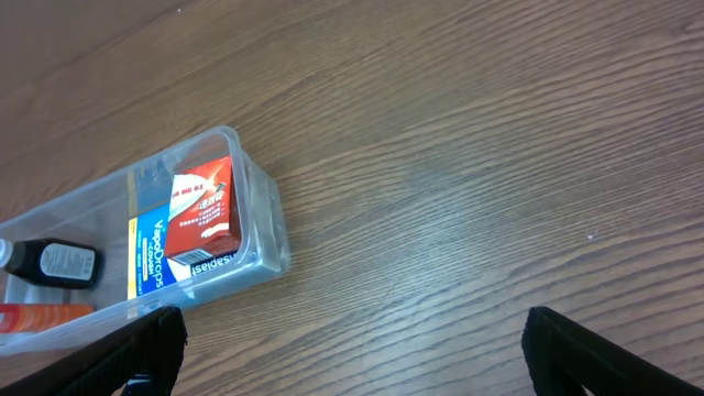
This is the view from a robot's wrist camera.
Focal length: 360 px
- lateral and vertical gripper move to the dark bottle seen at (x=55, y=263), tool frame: 12.7 inches to the left, 6.2 inches down.
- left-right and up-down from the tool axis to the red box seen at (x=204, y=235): 5.0 inches to the left, 3.5 inches down.
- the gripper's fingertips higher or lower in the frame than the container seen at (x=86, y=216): Lower.
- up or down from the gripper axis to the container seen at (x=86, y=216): Down.
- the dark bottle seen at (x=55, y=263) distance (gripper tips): 17.2 inches.
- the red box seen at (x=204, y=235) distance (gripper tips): 9.8 inches.
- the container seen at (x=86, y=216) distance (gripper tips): 16.1 inches.
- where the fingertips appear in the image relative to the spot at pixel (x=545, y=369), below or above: Above.
